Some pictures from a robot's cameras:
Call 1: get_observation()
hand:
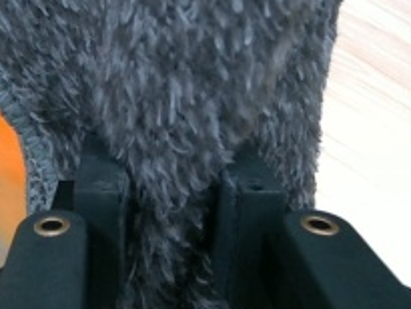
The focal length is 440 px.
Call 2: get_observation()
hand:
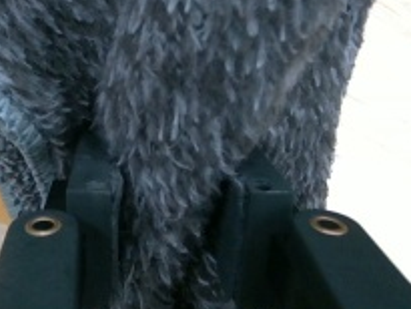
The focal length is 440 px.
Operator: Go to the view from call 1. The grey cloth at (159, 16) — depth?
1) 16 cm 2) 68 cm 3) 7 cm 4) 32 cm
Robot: 3)
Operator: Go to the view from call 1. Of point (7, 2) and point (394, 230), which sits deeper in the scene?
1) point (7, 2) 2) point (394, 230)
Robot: 2)
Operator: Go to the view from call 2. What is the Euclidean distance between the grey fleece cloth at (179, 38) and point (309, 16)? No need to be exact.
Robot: 2 cm
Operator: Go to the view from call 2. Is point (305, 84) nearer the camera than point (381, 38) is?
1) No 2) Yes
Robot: 2)
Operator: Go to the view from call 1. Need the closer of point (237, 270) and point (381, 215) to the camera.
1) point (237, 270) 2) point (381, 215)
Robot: 1)
